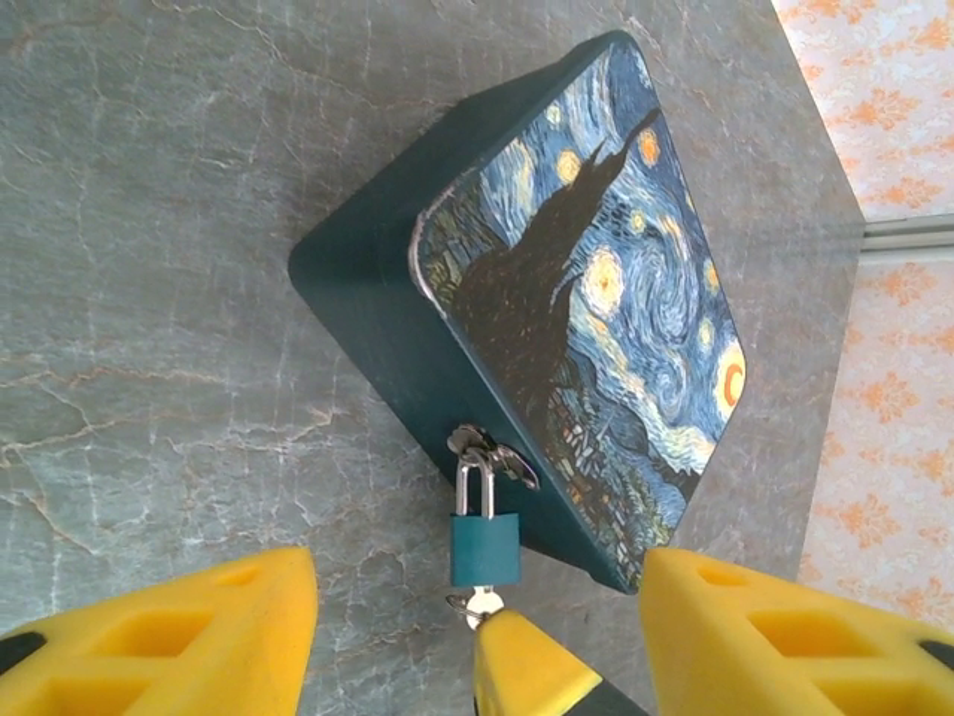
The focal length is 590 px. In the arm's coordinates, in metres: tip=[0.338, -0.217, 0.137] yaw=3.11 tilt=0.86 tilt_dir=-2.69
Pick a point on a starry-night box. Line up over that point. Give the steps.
Starry-night box: pixel (596, 299)
Going straight down, the gripper lands at: (195, 450)
Error right in the image ~ 0.103 m
Error up in the image ~ 0.045 m
Image right, in the arm's axes = (cos(yaw), sin(yaw)) = (cos(3.11), sin(3.11)) = (-1.000, 0.032)
Image up, in the arm's axes = (-sin(yaw), cos(yaw)) = (-0.032, -1.000)
Move = error right * image right + error up * image up = 0.103 * (-1.000, 0.032) + 0.045 * (-0.032, -1.000) = (-0.104, -0.042) m
Target = tip + move = (0.338, -0.217) + (-0.104, -0.042) = (0.234, -0.259) m
Distance to move = sqrt((-0.104)**2 + (-0.042)**2) = 0.112 m
Lined up before moving (within 0.02 m)? 0.112 >= 0.02, so no
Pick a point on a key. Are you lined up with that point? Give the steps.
Key: pixel (479, 601)
Going straight down, the gripper lands at: (195, 450)
Error right in the image ~ 0.074 m
Error up in the image ~ -0.060 m
Image right, in the arm's axes = (cos(yaw), sin(yaw)) = (cos(3.11), sin(3.11)) = (-1.000, 0.032)
Image up, in the arm's axes = (-sin(yaw), cos(yaw)) = (-0.032, -1.000)
Move = error right * image right + error up * image up = 0.074 * (-1.000, 0.032) + (-0.060) * (-0.032, -1.000) = (-0.072, 0.062) m
Target = tip + move = (0.338, -0.217) + (-0.072, 0.062) = (0.266, -0.155) m
Distance to move = sqrt((-0.072)**2 + 0.062**2) = 0.095 m
Lined up (within 0.02 m)? 0.095 >= 0.02, so no
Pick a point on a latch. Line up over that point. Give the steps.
Latch: pixel (498, 452)
Going straight down, the gripper lands at: (195, 450)
Error right in the image ~ 0.072 m
Error up in the image ~ -0.004 m
Image right, in the arm's axes = (cos(yaw), sin(yaw)) = (cos(3.11), sin(3.11)) = (-1.000, 0.032)
Image up, in the arm's axes = (-sin(yaw), cos(yaw)) = (-0.032, -1.000)
Move = error right * image right + error up * image up = 0.072 * (-1.000, 0.032) + (-0.004) * (-0.032, -1.000) = (-0.072, 0.006) m
Target = tip + move = (0.338, -0.217) + (-0.072, 0.006) = (0.266, -0.211) m
Distance to move = sqrt((-0.072)**2 + 0.006**2) = 0.072 m
Lined up before moving (within 0.02 m)? 0.072 >= 0.02, so no
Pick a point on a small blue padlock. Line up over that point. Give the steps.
Small blue padlock: pixel (485, 546)
Going straight down, the gripper lands at: (195, 450)
Error right in the image ~ 0.073 m
Error up in the image ~ -0.038 m
Image right, in the arm's axes = (cos(yaw), sin(yaw)) = (cos(3.11), sin(3.11)) = (-1.000, 0.032)
Image up, in the arm's axes = (-sin(yaw), cos(yaw)) = (-0.032, -1.000)
Move = error right * image right + error up * image up = 0.073 * (-1.000, 0.032) + (-0.038) * (-0.032, -1.000) = (-0.072, 0.040) m
Target = tip + move = (0.338, -0.217) + (-0.072, 0.040) = (0.266, -0.177) m
Distance to move = sqrt((-0.072)**2 + 0.040**2) = 0.082 m
Lined up before moving (within 0.02 m)? 0.082 >= 0.02, so no
